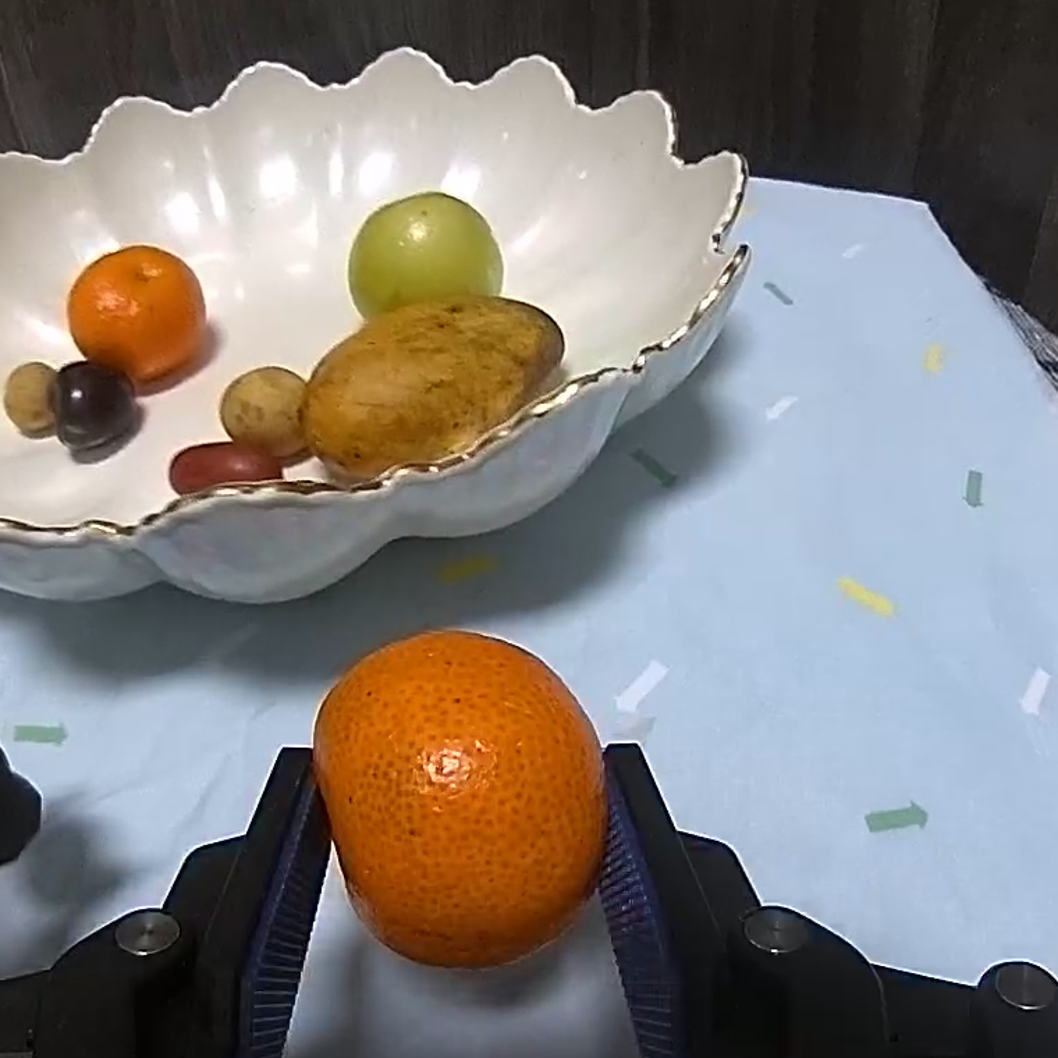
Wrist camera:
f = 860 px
### In the real world, how wide is the orange at 455,763 in inches?
1.3

### I'd like the distance from the camera to the white scalloped bowl. Report lengths in inches.
13.0

### Estimate, in the real 3D scene, the distance from the white scalloped bowl at 262,185 to the orange at 455,763. Report lengths in inches.
11.9

### Which is at less depth: the light blue patterned cloth or the orange at 455,763?
orange

